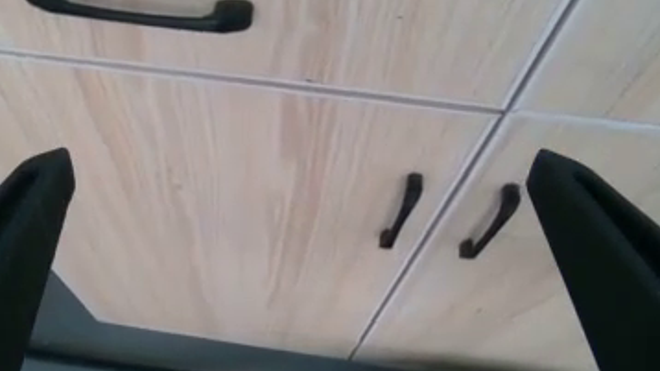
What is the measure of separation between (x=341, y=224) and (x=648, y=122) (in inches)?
9.77

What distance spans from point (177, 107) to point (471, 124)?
0.623ft

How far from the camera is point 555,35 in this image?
12.57 inches

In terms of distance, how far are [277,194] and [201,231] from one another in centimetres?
12.3

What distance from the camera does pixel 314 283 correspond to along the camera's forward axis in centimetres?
68.1

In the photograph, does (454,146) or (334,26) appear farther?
(454,146)

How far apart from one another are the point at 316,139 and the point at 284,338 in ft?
1.847

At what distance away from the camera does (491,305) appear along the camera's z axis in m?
0.686

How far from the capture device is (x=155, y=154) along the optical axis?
463 mm

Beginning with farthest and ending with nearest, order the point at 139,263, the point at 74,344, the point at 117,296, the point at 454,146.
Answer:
the point at 74,344, the point at 117,296, the point at 139,263, the point at 454,146

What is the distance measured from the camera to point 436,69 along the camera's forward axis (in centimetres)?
34.8

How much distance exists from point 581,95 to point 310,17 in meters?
0.158

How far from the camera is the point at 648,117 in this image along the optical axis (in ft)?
1.223

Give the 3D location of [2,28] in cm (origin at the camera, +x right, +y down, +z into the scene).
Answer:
(-19.6, -9.4, 34.6)

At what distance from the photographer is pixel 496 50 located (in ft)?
1.091

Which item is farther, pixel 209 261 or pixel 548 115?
pixel 209 261

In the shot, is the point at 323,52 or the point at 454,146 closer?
the point at 323,52

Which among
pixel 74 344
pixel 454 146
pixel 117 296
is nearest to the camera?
pixel 454 146

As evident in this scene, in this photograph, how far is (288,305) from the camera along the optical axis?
30.33 inches

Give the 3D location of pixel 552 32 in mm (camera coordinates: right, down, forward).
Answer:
(109, -76, 317)

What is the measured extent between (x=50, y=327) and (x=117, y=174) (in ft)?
2.034

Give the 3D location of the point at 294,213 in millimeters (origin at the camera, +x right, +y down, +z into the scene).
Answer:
(-33, 24, 530)

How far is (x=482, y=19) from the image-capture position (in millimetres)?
313
